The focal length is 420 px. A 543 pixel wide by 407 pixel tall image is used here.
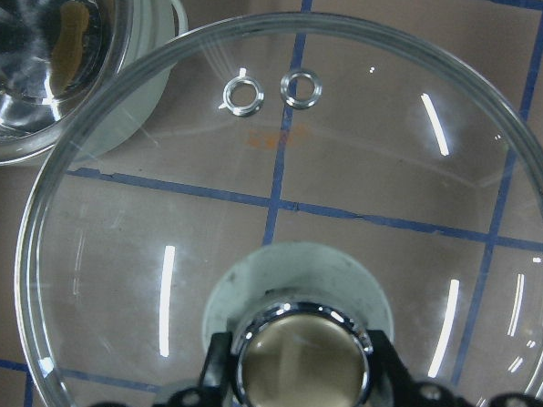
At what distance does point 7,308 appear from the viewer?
18.27 inches

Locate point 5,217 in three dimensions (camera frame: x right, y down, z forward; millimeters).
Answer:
(-287, 15, 452)

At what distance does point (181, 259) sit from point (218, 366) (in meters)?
0.301

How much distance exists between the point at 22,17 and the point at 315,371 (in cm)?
42.8

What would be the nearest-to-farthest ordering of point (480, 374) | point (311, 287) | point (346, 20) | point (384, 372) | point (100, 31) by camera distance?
point (384, 372) → point (311, 287) → point (346, 20) → point (100, 31) → point (480, 374)

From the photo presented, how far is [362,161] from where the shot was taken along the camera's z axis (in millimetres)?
438

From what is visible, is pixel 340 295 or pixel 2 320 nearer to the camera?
pixel 340 295

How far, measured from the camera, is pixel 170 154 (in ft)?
1.459

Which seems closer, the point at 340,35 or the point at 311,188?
the point at 340,35

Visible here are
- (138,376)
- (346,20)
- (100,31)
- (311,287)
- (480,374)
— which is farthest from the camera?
(480,374)

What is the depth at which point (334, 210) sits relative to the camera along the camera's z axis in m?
0.445

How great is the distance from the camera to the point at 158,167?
449 mm

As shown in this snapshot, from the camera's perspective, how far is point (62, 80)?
1.322 feet

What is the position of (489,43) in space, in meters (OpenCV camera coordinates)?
(0.215, -0.158, 0.418)

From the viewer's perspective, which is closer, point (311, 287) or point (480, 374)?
point (311, 287)

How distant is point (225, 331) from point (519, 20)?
17.02 inches

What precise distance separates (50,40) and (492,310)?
1.730 feet

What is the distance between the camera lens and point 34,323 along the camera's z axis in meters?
0.195

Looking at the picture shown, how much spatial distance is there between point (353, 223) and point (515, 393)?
341 mm

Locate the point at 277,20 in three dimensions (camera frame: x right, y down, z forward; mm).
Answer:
(2, -77, 178)

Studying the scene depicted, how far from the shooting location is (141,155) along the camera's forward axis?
44.6 cm

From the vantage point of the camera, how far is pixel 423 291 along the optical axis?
45.7cm

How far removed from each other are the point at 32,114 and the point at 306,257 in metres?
0.363
